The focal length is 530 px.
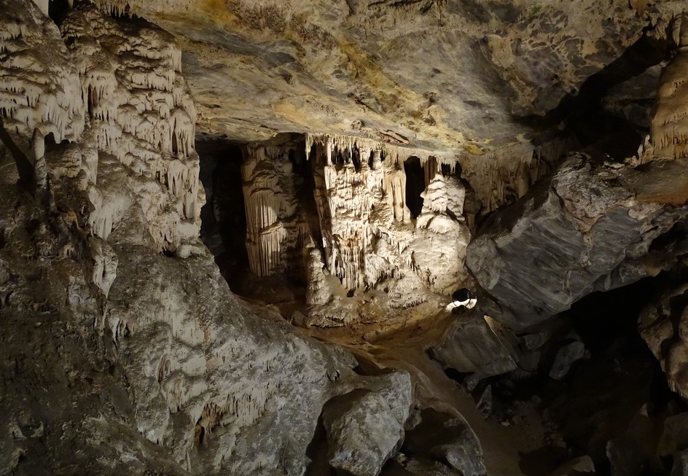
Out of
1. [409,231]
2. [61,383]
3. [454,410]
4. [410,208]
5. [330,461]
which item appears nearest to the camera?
[61,383]

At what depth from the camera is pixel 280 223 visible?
40.9 feet

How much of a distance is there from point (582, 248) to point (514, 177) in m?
3.06

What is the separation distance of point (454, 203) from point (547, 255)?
2.91 meters

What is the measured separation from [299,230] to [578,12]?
7.48 metres

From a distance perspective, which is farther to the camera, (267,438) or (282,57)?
(282,57)

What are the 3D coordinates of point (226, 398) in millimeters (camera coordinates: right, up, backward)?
(-1316, -1792, -5922)

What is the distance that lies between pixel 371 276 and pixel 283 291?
214 cm

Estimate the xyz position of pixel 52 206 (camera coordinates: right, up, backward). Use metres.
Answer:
(-2.24, 0.24, -4.06)

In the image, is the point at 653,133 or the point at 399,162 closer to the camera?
the point at 653,133

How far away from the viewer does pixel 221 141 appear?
40.3 feet

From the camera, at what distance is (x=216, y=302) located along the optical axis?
5957mm

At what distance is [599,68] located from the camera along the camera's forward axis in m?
8.09

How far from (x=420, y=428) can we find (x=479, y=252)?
11.3 ft

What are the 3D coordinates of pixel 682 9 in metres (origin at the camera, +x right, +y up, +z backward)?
(4.25, 2.88, -6.66)

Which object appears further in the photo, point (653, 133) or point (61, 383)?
point (653, 133)

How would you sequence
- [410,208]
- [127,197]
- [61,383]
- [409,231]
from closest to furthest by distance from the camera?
1. [61,383]
2. [127,197]
3. [409,231]
4. [410,208]

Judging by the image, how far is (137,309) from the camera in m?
4.98

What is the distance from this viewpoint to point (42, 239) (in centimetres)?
392

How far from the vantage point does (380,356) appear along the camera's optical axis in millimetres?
8836

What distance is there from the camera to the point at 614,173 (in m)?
7.87

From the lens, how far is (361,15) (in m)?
6.88

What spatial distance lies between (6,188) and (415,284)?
825 cm
